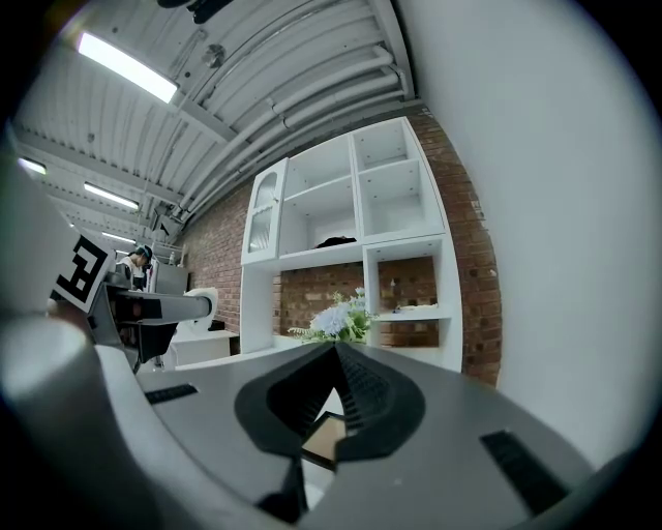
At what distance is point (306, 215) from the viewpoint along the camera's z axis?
0.926 metres

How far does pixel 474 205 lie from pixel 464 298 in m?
0.483

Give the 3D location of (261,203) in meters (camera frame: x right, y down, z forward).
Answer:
(-0.431, -0.369, 0.845)

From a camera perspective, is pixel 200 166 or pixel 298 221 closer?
pixel 298 221

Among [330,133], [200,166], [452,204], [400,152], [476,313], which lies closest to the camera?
[476,313]

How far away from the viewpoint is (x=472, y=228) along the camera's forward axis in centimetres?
61.5

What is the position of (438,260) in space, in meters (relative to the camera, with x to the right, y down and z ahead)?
(0.395, -0.019, 0.528)

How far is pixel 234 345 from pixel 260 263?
963 mm

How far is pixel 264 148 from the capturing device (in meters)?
1.355

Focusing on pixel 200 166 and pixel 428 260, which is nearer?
pixel 428 260

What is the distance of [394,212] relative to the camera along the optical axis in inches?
29.12

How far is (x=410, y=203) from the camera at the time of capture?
71.1cm

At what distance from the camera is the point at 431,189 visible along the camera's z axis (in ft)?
1.534

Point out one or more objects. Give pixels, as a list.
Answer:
- point [336, 359]

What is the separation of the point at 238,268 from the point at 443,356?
161.9cm

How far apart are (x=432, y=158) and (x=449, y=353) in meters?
1.027

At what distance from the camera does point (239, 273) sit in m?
1.332

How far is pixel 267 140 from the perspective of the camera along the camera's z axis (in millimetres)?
1187
